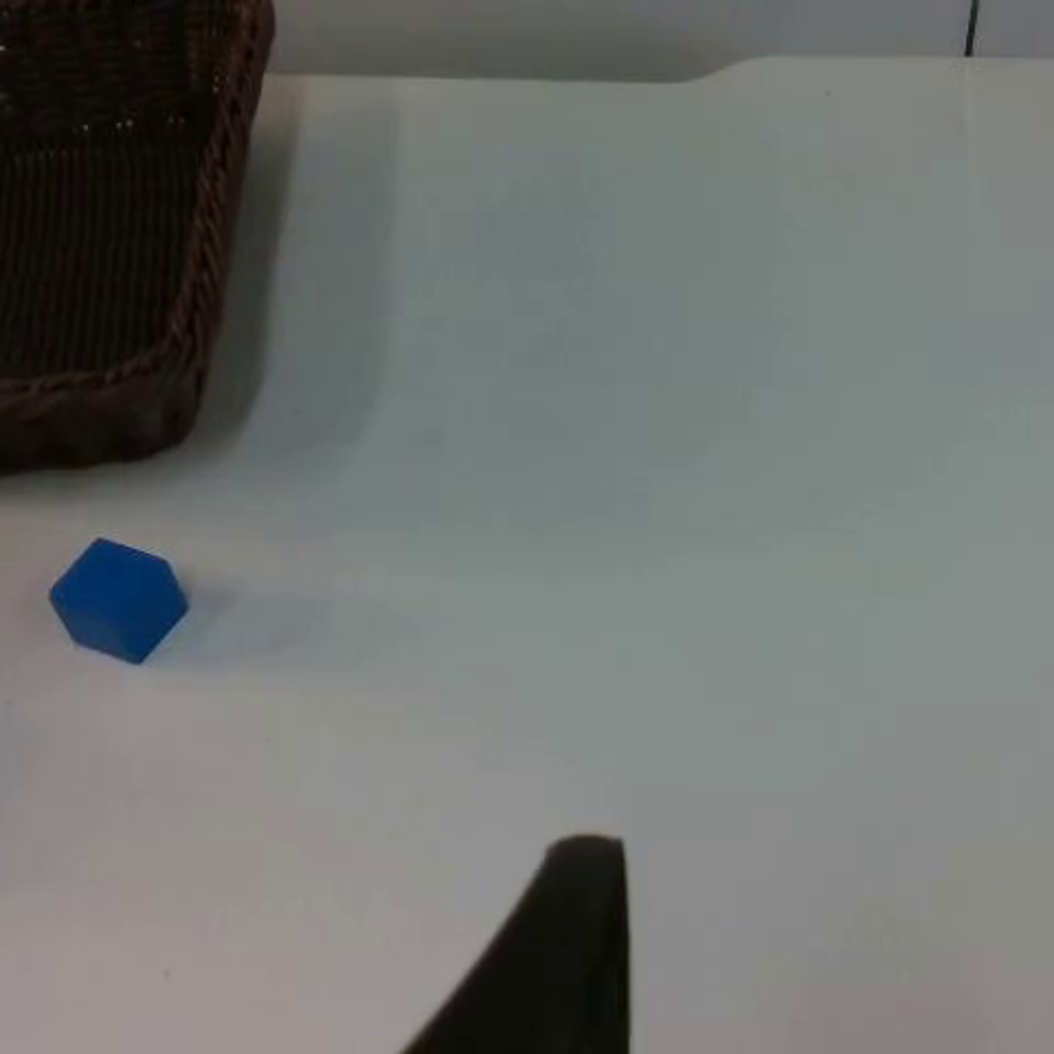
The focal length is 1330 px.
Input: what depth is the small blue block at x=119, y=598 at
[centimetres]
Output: 46.3 cm
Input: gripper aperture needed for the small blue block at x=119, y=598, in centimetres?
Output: 4.1 cm
